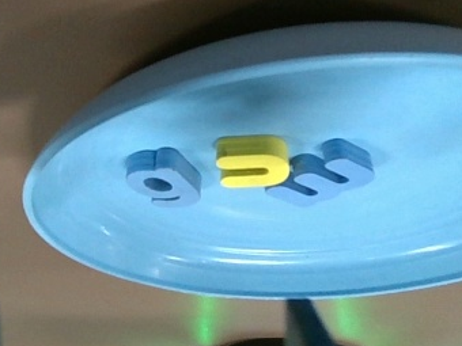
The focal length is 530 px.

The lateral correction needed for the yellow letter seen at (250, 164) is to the right.
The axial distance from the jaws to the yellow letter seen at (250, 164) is 17mm.
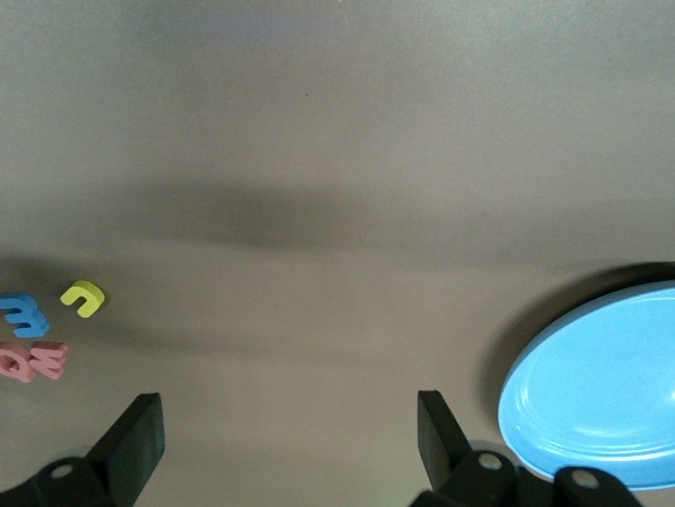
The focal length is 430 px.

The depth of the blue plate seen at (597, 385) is 305mm.
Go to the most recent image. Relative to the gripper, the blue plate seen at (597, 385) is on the right.
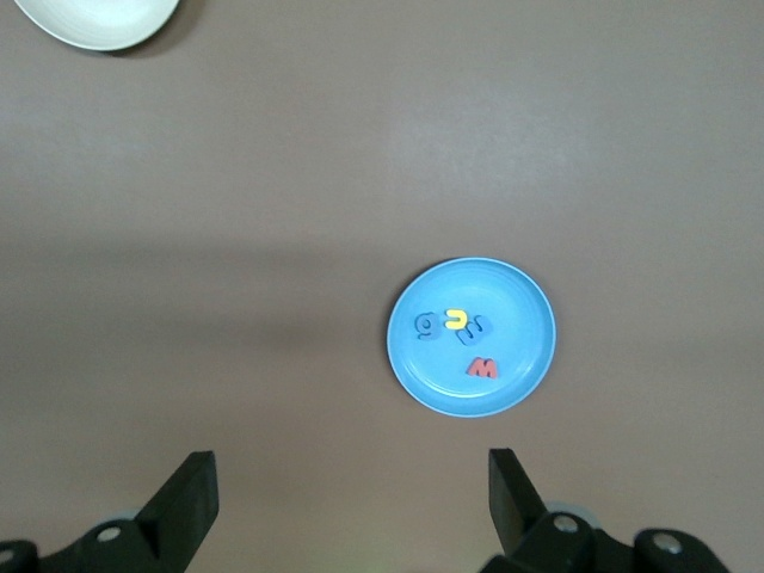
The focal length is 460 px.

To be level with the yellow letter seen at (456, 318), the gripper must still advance 390mm.
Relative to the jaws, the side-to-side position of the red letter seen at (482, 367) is 135mm right.
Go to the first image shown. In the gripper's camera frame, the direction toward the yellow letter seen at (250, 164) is up.
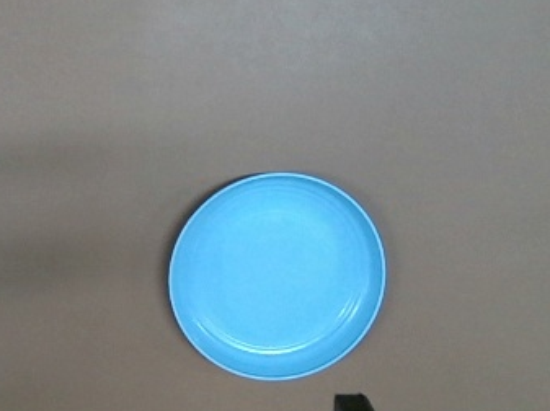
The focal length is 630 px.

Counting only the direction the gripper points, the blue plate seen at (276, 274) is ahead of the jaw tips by 419mm.
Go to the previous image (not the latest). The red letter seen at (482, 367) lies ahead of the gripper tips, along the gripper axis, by 393mm.
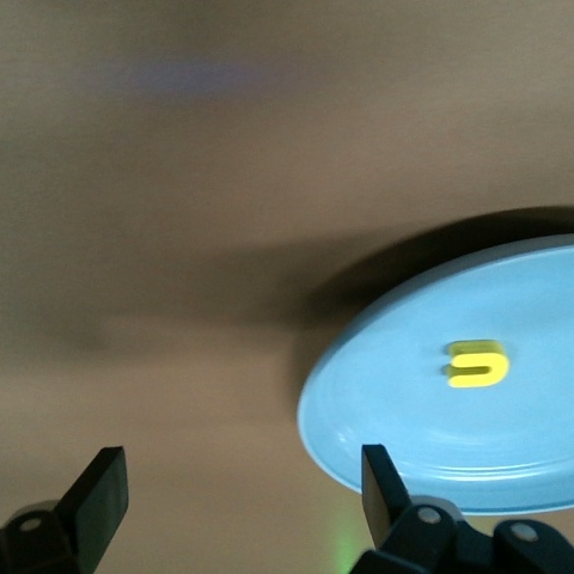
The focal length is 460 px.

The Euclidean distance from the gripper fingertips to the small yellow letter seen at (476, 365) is 106mm.
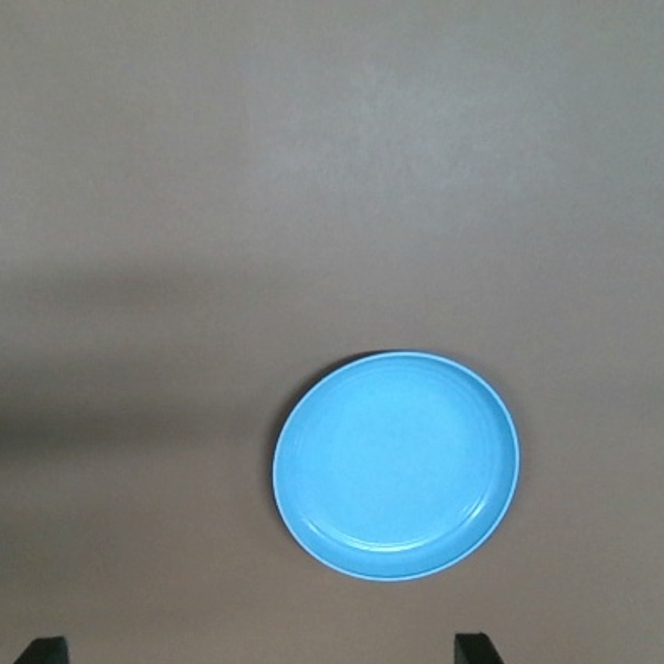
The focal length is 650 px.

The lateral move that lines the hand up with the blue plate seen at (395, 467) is 87mm right.
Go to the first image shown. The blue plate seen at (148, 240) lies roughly 73mm from the fingertips.
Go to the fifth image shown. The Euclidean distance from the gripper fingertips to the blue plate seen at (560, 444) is 181mm.
